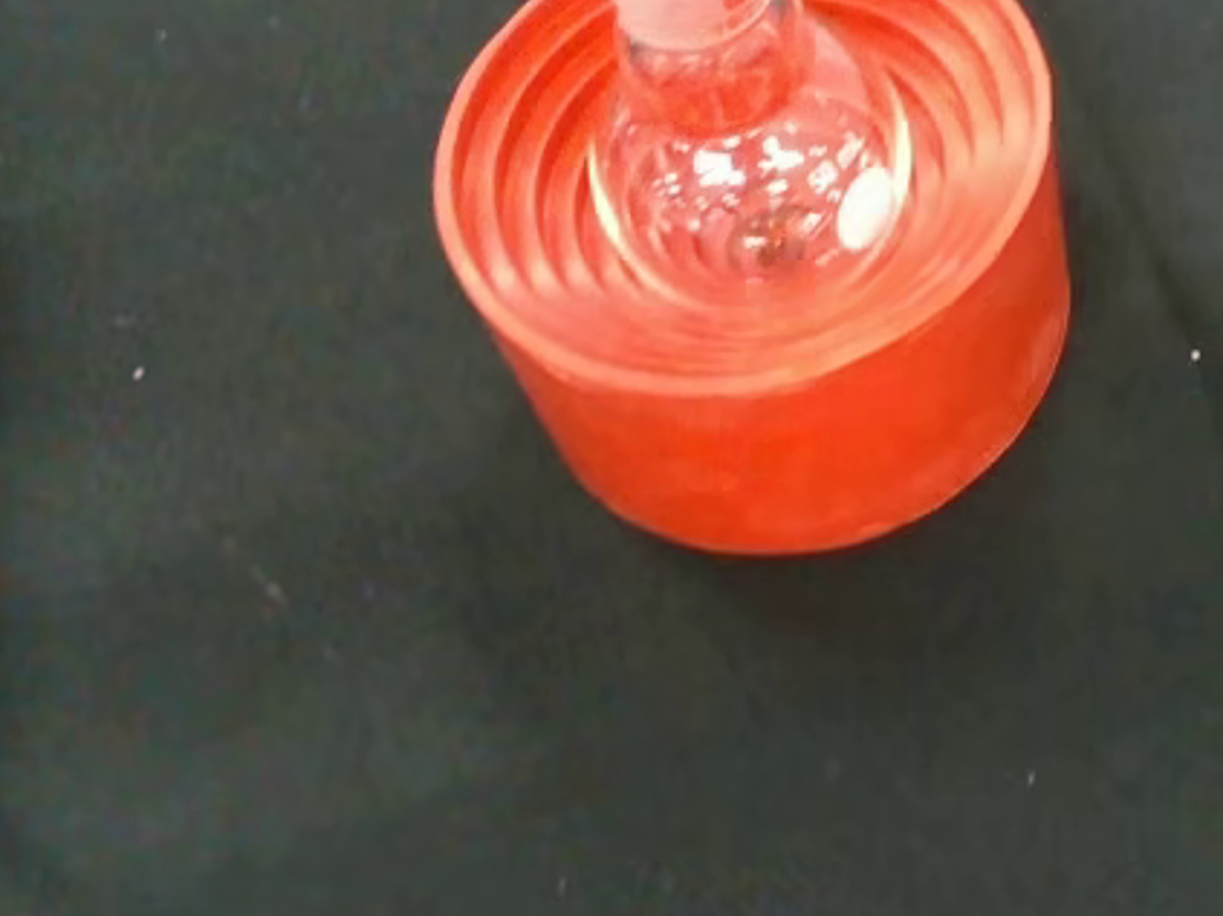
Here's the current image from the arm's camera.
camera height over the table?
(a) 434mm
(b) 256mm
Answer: b
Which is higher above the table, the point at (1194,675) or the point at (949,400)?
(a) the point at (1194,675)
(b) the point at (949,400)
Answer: b
